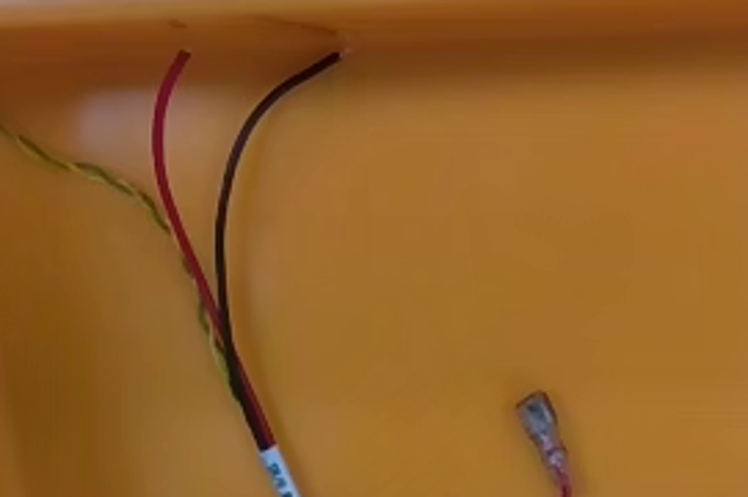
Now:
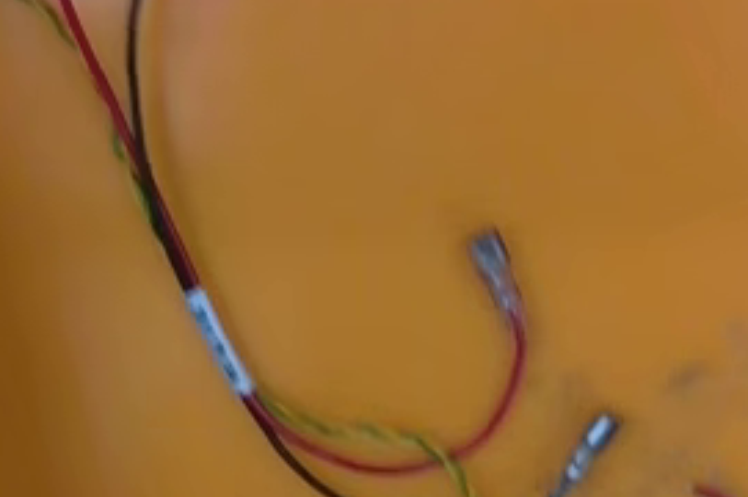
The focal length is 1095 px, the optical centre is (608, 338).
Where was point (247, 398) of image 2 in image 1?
out of view
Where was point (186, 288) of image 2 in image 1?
[261, 445]
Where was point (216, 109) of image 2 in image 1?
[293, 285]
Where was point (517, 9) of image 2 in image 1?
[567, 200]
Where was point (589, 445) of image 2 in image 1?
out of view
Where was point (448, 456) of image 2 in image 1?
out of view
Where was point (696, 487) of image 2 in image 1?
out of view
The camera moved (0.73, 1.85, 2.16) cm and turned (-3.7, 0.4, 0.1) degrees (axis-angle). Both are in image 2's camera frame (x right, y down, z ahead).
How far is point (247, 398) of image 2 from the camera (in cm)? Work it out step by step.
In image 1: out of view, so can't triangulate
Estimated depth ≈ 23.1 cm
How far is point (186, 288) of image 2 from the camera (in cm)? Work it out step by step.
In image 1: (261, 445)
Lens distortion: small
Corrected for the turn = (261, 445) rotated by (3.7, -0.4, -0.1) degrees = (254, 375)
Parallax in y = 375 − 288 = 87 px
Pixels from centre = 375 − 338 = 37 px
Depth = (focal length × move down − pixels from centre × move ahead) ÷ parallax = (1095 × 1.85 − 37 × 2.16) ÷ 87 = (2025.75 − 79.92) ÷ 87 = 1945.83 ÷ 87 = 22.4 cm
